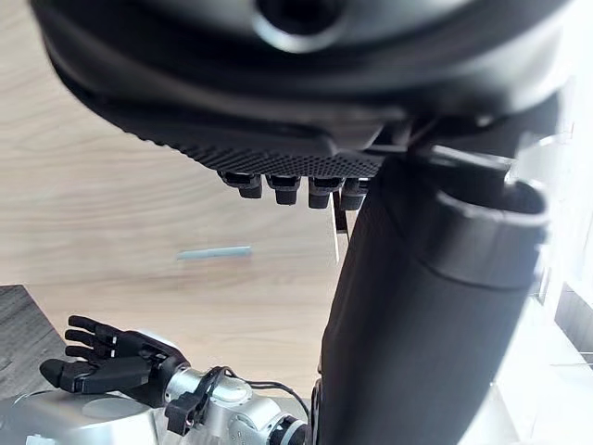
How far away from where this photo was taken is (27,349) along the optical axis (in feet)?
2.238

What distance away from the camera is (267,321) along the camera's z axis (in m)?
0.589

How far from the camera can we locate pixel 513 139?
0.044 m

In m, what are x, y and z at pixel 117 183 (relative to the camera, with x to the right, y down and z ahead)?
(-0.336, -0.095, 0.487)

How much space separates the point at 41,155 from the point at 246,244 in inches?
15.62

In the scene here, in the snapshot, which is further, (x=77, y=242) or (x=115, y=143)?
(x=77, y=242)

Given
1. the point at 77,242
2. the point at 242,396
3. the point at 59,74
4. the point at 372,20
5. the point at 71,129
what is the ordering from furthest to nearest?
the point at 77,242, the point at 71,129, the point at 242,396, the point at 59,74, the point at 372,20

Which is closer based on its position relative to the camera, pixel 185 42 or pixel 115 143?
pixel 185 42

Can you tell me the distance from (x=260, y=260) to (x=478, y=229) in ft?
1.585

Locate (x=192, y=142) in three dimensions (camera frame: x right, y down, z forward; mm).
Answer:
(-22, -18, 53)

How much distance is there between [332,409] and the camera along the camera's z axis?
6.8 cm

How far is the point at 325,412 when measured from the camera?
0.234 ft

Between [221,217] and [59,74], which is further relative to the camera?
[221,217]

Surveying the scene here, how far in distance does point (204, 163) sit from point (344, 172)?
1.36 inches

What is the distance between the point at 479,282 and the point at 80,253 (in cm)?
73.8

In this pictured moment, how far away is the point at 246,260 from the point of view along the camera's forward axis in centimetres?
51.6

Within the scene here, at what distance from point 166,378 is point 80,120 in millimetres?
426

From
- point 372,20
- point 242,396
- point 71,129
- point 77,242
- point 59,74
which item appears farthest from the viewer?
point 77,242

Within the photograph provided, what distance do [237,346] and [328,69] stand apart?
69.2 cm

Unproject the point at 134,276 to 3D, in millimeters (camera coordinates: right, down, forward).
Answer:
(-368, 85, 589)

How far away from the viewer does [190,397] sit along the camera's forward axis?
330 mm

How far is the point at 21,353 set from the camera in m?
0.672

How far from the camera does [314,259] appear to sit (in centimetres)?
48.9
